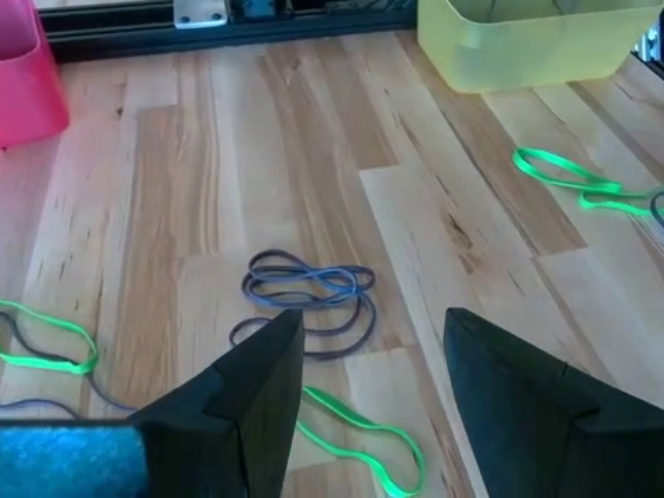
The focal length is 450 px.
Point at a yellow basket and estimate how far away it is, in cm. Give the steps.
Position in the image: (500, 43)
Edge pixels: (421, 46), (632, 46)
Size in pixels = 632 - 421 = 211 px
Real size ~ 18.6 cm
Distance from the camera = focal length * real size / size in pixels = 450 * 18.6 / 211 = 39.7 cm
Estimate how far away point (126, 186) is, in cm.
32.1
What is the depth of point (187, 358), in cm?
24.2
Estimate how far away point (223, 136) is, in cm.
35.8
